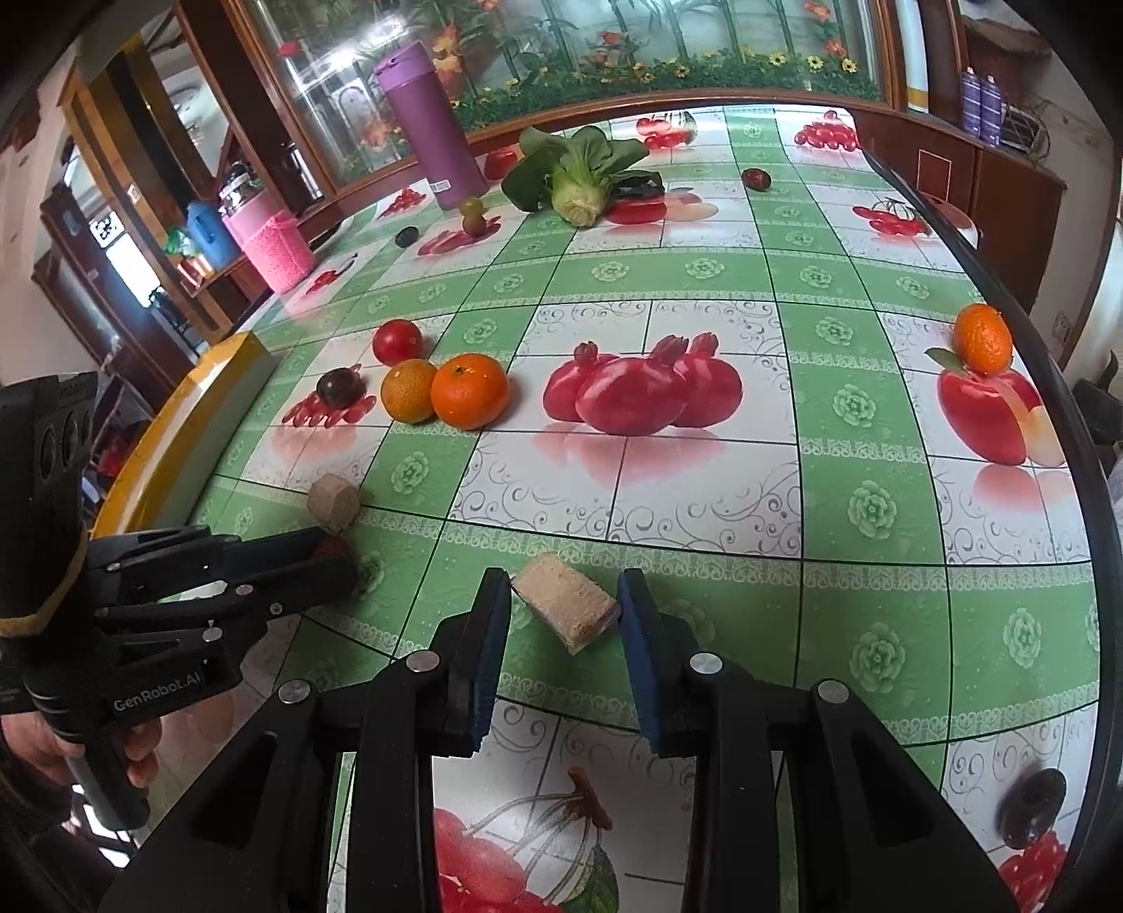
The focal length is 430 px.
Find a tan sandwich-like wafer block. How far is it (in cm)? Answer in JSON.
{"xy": [567, 601], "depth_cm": 10.5}
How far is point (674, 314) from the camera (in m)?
0.20
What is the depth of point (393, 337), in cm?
22.4
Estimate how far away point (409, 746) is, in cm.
5.5
